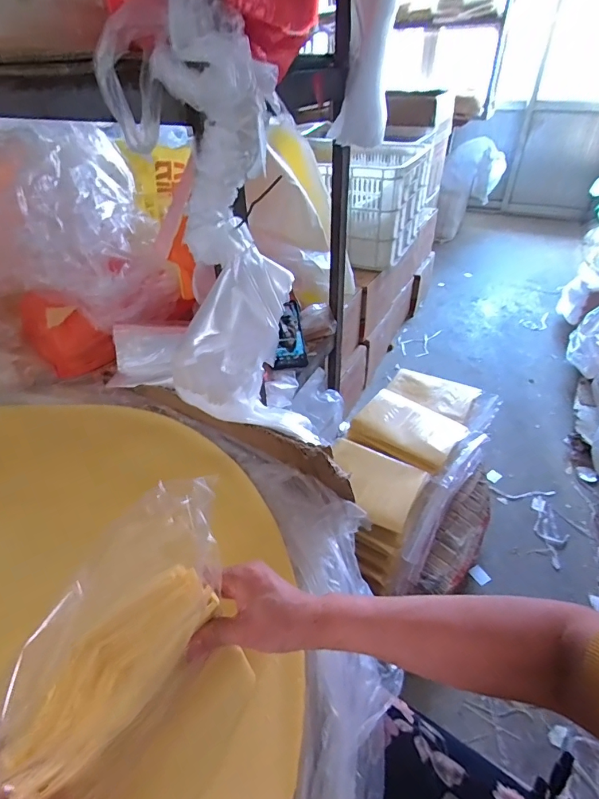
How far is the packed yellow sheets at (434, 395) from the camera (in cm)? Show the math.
Edge pixels: (394, 376), (471, 406)
Physical span ≈ 20.1 cm
Span in the image = √((471 − 394)² + (406 − 376)²) = 83 px
Focal length ≈ 420 px
Distance from the camera = focal length × physical span / span in the image = 420 × 20.1 / 83 = 101.7 cm
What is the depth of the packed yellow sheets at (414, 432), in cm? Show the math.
Edge pixels: (360, 411), (451, 452)
Physical span ≈ 21.2 cm
Span in the image = √((451 − 360)² + (452 − 411)²) = 100 px
Distance from the camera = focal length × physical span / span in the image = 420 × 21.2 / 100 = 89.0 cm
